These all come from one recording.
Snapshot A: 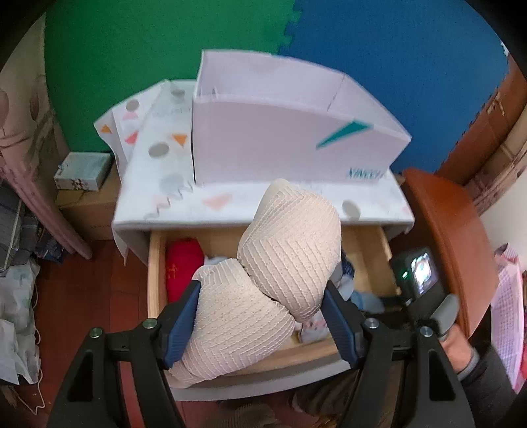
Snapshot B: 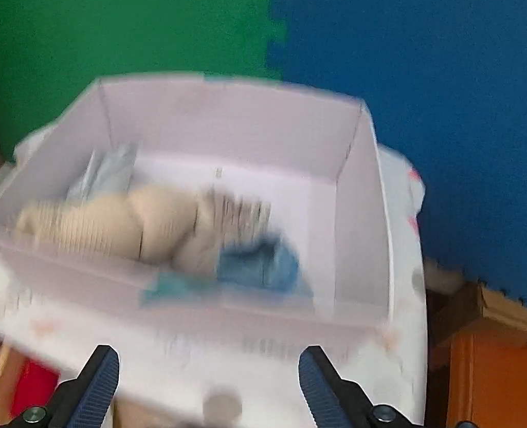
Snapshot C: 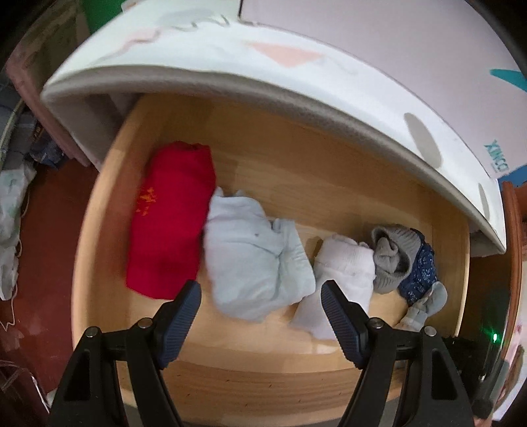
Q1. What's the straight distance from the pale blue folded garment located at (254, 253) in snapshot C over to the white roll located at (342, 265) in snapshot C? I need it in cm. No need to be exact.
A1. ~8 cm.

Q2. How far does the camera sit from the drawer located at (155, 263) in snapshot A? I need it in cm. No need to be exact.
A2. ~25 cm.

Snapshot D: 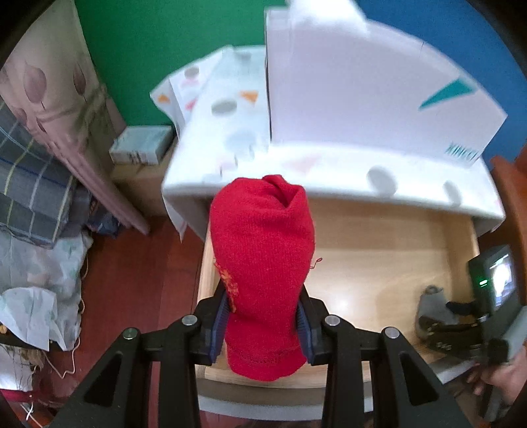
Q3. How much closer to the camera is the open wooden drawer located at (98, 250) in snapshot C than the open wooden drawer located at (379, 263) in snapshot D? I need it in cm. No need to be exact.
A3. 17 cm.

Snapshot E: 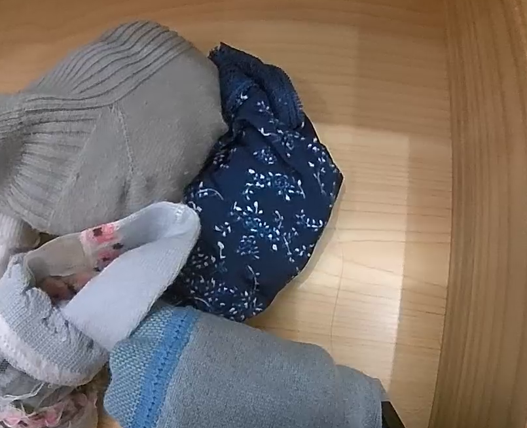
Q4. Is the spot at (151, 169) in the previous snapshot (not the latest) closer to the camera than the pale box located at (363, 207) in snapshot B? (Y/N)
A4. N.

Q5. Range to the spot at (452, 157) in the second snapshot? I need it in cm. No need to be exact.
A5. ~44 cm.

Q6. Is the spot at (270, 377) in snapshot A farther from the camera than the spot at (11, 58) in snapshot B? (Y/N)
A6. N.

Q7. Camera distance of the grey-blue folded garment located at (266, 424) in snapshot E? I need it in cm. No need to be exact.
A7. ~8 cm.

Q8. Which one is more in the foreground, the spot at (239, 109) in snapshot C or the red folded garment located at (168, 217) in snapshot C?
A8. The red folded garment located at (168, 217) in snapshot C.

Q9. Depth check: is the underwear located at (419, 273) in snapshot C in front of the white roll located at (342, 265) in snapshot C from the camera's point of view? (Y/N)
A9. N.

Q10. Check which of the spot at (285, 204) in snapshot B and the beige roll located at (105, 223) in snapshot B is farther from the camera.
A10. The spot at (285, 204) in snapshot B.

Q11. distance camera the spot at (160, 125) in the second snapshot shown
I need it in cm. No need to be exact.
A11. ~35 cm.

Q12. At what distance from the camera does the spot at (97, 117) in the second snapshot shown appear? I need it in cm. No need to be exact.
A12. ~32 cm.

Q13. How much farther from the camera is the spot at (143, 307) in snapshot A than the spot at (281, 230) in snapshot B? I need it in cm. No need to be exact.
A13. 21 cm.

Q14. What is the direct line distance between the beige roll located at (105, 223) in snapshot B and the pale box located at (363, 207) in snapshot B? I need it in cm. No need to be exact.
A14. ~21 cm.

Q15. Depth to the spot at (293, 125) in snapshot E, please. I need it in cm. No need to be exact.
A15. ~14 cm.

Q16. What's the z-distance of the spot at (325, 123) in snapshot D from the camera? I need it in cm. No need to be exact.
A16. ~17 cm.

